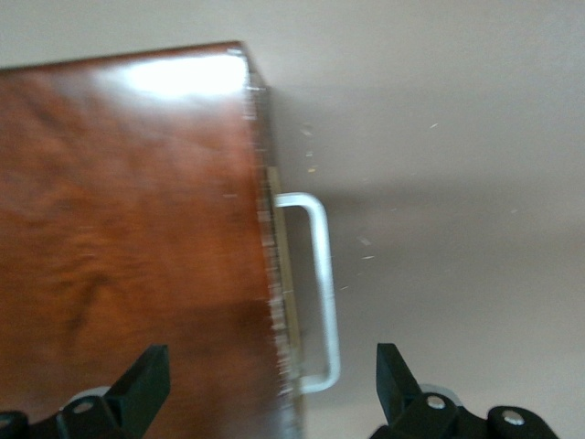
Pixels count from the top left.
Input: Forward distance along the gripper's axis, fingertips to the drawer at <279, 275>?
Output: ~0.051 m
Input: What lateral and vertical jog brings the TCP onto the line toward the drawer at <279, 275>?
Output: right by 0.001 m, then up by 0.027 m
